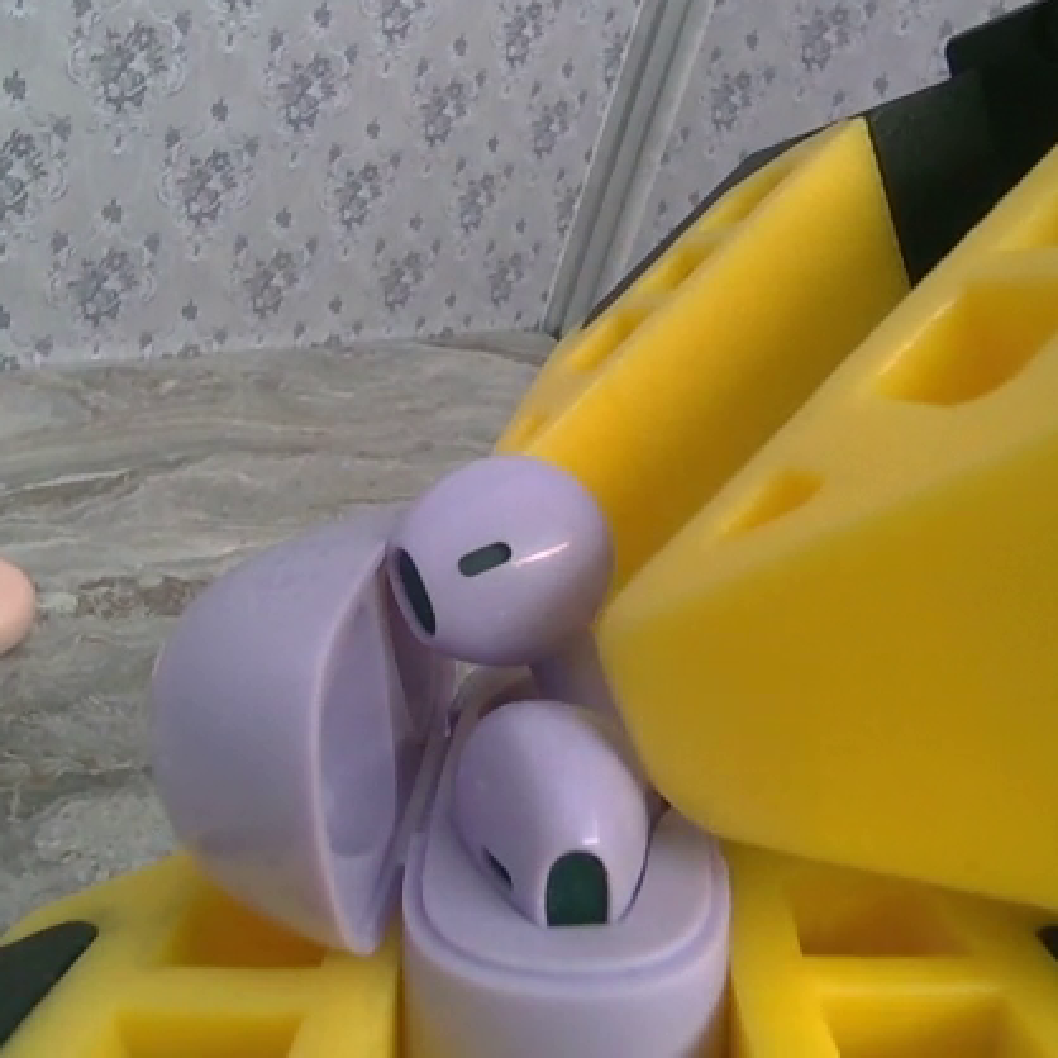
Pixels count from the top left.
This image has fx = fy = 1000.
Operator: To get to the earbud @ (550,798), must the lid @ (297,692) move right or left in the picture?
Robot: right
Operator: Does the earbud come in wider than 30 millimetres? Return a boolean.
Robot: false
